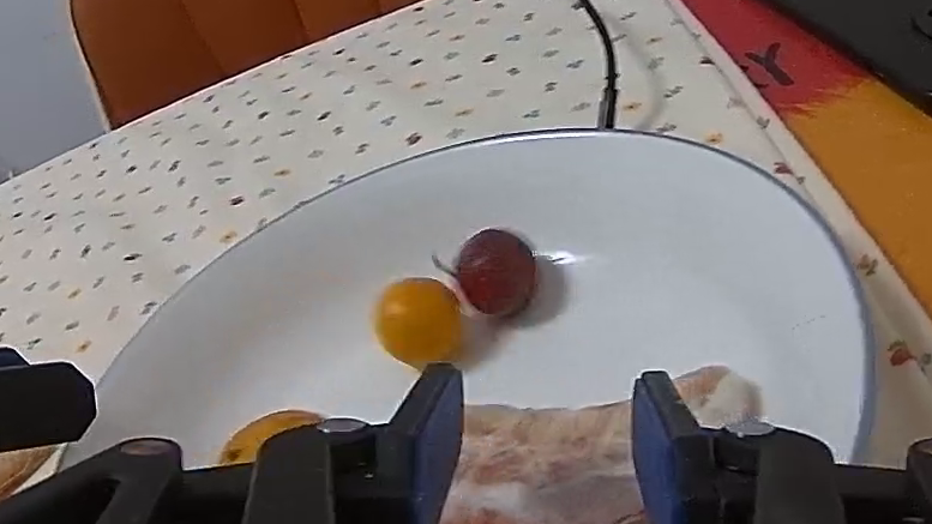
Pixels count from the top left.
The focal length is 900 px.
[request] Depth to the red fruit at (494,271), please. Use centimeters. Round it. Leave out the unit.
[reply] 25
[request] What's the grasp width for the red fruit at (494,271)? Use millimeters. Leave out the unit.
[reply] 25
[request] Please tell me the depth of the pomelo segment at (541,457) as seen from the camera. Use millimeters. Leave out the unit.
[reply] 190
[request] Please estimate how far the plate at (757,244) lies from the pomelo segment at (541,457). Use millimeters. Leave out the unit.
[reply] 75
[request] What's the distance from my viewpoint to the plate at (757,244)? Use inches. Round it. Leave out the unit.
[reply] 9
